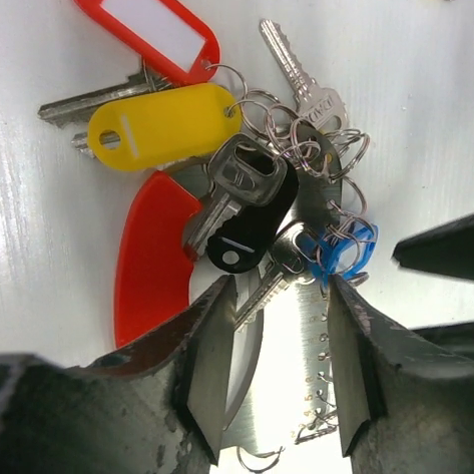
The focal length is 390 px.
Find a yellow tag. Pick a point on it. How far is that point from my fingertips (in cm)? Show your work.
Where the fingertips would meet: at (279, 283), depth: about 14.9 cm
Yellow tag: at (177, 123), depth: about 12.2 cm
Ahead = object depth - fingertip depth = 12.2 - 14.9 = -2.7 cm
Right of the fingertips: about -3.1 cm
Down from the fingertips: about -5.3 cm
Total distance = sqrt(ahead^2 + right^2 + down^2) = sqrt((-2.7)^2 + (-3.1)^2 + (-5.3)^2) = 6.7 cm
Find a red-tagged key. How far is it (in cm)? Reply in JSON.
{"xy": [153, 23], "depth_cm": 12.0}
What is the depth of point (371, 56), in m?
0.163
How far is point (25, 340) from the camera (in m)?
0.124
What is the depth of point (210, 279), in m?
0.150
